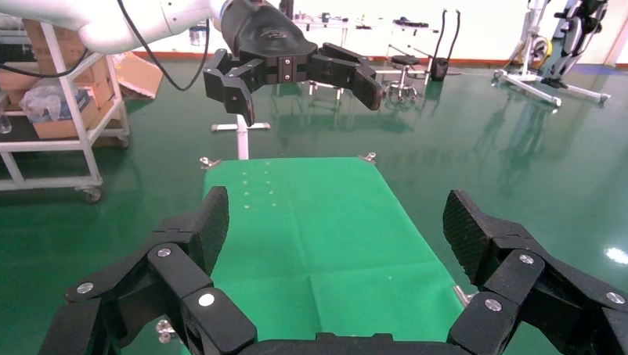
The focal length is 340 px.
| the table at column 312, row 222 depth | 38 in |
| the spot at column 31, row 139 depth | 76 in |
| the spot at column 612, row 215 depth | 86 in |
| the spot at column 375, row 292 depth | 30 in |
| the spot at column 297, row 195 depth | 43 in |
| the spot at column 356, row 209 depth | 40 in |
